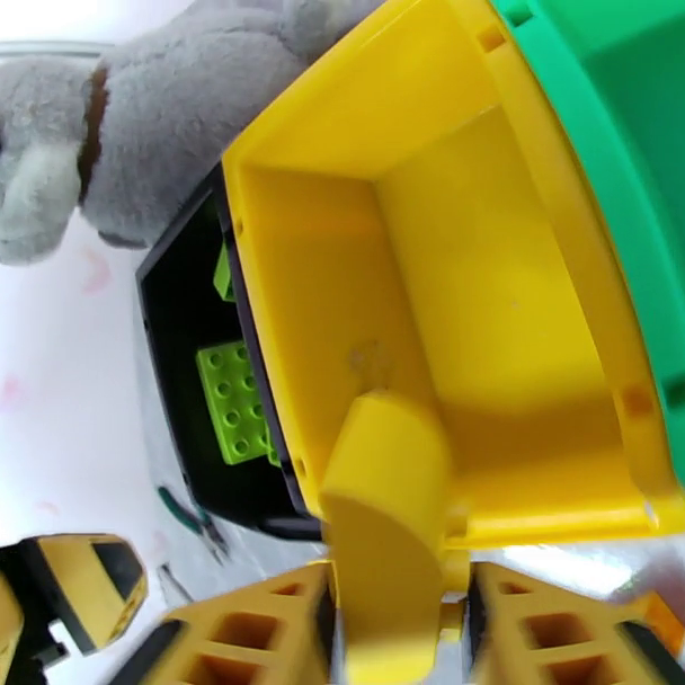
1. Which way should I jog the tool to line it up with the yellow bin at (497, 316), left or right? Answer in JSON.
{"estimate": "right"}
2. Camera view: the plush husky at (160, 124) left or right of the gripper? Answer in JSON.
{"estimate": "left"}
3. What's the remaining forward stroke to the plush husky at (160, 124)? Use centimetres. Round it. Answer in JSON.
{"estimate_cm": 15}
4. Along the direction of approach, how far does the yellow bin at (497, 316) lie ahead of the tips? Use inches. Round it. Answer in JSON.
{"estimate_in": 5}
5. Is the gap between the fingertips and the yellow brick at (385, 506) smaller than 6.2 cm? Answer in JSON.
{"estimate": true}
